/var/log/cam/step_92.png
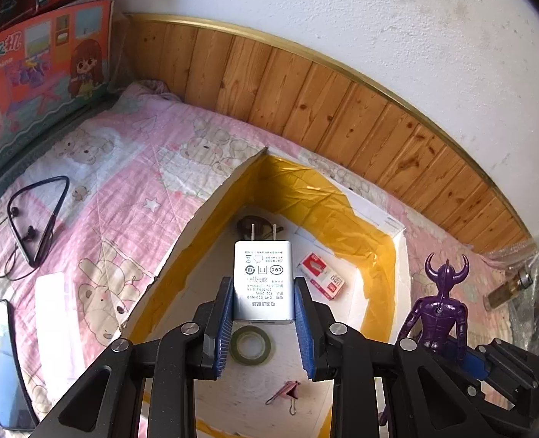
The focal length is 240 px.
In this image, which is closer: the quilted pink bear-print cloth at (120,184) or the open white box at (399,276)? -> The open white box
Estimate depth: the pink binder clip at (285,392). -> 199 mm
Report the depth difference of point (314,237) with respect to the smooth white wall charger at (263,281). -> 254 mm
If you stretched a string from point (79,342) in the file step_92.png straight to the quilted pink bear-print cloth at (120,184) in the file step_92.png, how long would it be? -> 246 mm
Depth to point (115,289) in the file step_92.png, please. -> 228 mm
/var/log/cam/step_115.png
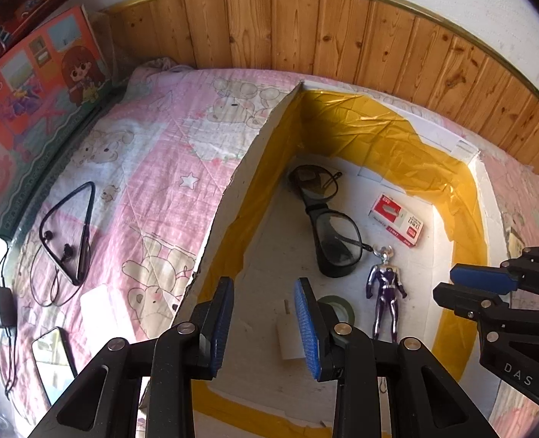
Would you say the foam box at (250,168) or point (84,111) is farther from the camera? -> Point (84,111)
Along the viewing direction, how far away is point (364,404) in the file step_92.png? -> 44 mm
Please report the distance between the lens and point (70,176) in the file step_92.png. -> 291 mm
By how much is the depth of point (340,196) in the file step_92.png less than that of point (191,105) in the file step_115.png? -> 79 mm
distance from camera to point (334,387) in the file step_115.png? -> 180 mm
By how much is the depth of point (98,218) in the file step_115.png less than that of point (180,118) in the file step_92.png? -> 194 mm
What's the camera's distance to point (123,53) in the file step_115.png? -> 405 mm
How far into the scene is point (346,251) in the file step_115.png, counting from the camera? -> 242 mm
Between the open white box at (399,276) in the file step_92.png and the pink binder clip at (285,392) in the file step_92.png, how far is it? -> 190 mm
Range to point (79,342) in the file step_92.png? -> 169 mm
